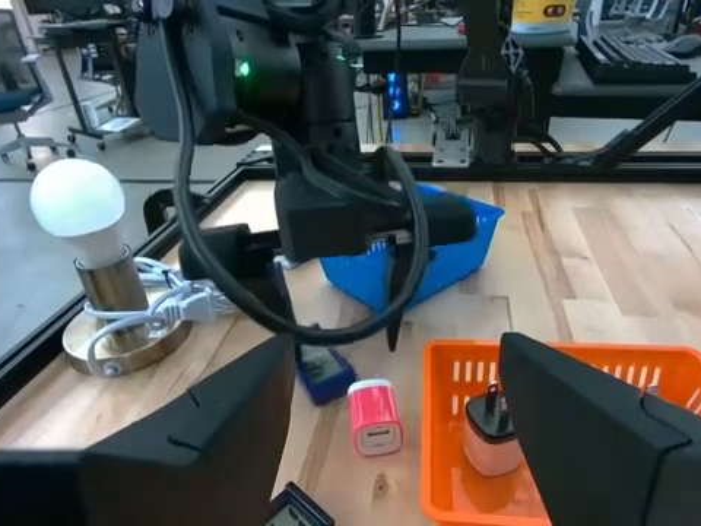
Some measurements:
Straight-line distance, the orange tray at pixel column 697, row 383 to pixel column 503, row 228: 30.1 cm.
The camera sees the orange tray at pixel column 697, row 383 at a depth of 24.2 cm.
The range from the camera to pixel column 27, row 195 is 339.5 cm.
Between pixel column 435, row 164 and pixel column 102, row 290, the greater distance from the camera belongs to pixel column 435, row 164.
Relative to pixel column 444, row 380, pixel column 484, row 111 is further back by 33.6 cm.
